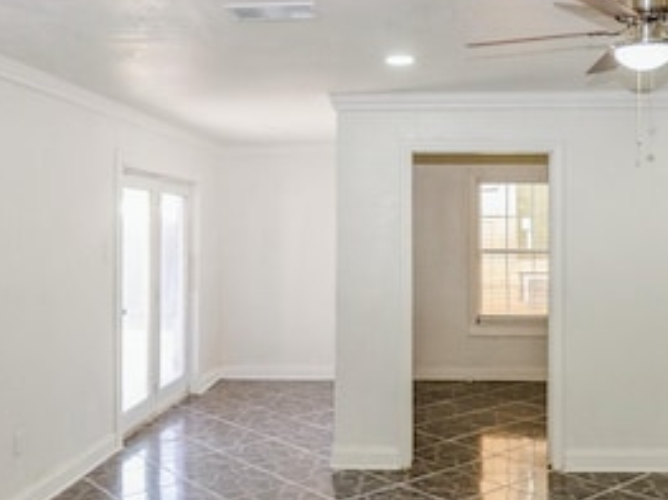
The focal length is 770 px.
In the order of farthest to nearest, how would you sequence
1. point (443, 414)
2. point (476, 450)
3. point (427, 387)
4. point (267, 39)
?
point (427, 387) → point (443, 414) → point (476, 450) → point (267, 39)

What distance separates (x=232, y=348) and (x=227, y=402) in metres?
1.27

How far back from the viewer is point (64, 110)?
16.1ft

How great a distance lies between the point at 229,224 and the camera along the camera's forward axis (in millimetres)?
8525

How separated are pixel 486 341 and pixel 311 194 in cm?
249

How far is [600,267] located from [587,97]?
3.60ft

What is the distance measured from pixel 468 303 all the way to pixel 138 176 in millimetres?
3805

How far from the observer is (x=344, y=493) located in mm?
4601

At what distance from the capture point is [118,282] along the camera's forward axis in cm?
566

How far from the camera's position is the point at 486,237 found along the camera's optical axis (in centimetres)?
842

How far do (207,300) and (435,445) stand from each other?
331 centimetres

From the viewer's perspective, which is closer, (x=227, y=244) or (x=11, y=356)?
(x=11, y=356)

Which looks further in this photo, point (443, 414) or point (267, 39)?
point (443, 414)

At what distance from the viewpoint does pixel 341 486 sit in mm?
4756

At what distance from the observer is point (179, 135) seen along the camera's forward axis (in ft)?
23.4

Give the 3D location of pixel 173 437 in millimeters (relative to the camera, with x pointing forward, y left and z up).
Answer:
(5997, 1233, -1479)

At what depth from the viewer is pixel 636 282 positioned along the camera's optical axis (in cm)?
500

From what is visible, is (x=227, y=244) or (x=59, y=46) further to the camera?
(x=227, y=244)

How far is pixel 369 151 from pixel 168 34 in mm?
1778

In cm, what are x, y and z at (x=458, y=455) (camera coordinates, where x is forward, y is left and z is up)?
(544, -91, -150)

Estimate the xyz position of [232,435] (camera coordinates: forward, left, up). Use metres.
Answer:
(6.08, 0.79, -1.49)

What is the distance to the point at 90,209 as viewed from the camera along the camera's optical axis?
17.2 feet

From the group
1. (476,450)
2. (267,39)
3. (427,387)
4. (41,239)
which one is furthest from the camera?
(427,387)
